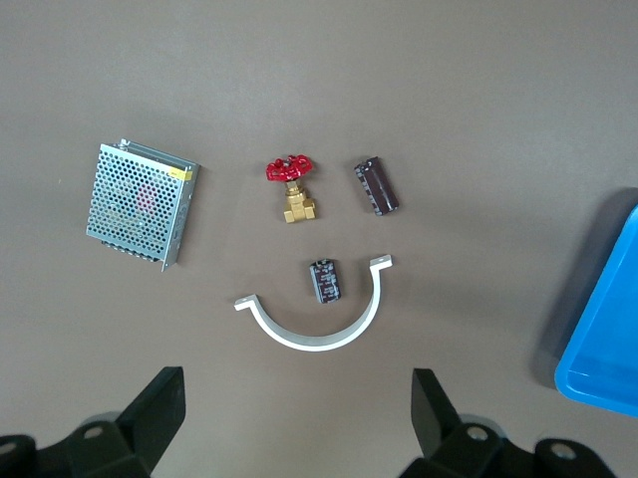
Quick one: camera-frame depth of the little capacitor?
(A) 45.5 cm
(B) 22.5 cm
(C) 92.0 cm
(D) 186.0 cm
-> (A)
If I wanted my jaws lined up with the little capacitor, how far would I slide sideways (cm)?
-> 1.5 cm right.
